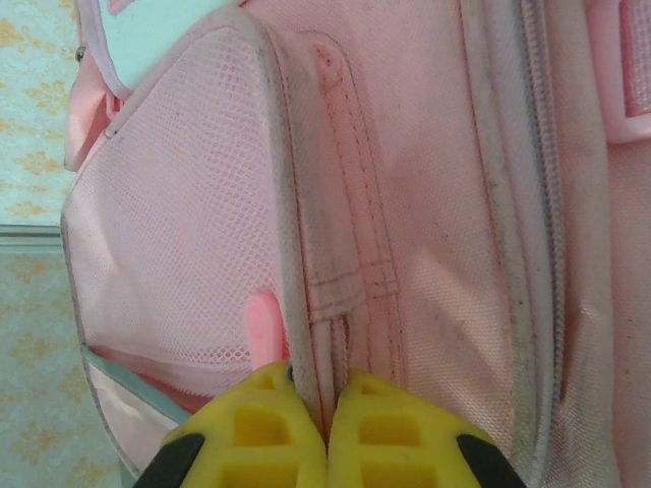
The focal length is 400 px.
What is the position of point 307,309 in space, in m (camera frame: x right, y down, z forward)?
(-0.005, 0.015, 0.085)

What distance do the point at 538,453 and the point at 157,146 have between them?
141 mm

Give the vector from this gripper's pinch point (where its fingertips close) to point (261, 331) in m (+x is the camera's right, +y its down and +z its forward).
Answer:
(-0.018, -0.011, 0.013)

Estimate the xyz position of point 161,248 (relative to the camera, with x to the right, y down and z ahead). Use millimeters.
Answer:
(-61, 3, 144)

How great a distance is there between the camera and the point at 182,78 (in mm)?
116

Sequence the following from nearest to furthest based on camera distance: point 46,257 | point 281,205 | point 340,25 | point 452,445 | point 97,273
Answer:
point 452,445 < point 281,205 < point 340,25 < point 97,273 < point 46,257

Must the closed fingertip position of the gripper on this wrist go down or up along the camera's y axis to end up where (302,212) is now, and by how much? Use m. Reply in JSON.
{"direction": "up", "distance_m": 0.041}

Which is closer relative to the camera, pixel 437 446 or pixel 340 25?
pixel 437 446

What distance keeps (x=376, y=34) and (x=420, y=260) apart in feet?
0.195

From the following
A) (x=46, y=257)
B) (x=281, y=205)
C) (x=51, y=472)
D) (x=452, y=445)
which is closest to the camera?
(x=452, y=445)

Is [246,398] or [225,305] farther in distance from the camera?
[225,305]

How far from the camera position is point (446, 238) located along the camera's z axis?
9.7 centimetres

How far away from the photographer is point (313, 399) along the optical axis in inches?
2.98

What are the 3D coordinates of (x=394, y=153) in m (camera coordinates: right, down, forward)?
(0.017, -0.023, 0.103)

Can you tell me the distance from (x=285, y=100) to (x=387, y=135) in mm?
29

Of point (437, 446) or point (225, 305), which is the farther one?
point (225, 305)

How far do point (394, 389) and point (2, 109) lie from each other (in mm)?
555

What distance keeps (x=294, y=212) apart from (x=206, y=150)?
0.135ft

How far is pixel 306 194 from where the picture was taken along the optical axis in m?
0.089

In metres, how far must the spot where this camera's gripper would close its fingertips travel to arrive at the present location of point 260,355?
0.024

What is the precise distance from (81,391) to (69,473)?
11.9 centimetres

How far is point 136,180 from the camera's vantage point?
0.493 ft

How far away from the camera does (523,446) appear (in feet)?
0.296

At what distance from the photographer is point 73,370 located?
0.667 meters

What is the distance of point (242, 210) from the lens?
0.105m

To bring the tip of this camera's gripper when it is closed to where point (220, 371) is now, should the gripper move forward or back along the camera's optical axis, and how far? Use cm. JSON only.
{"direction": "forward", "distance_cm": 3.2}

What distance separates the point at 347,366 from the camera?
86 millimetres
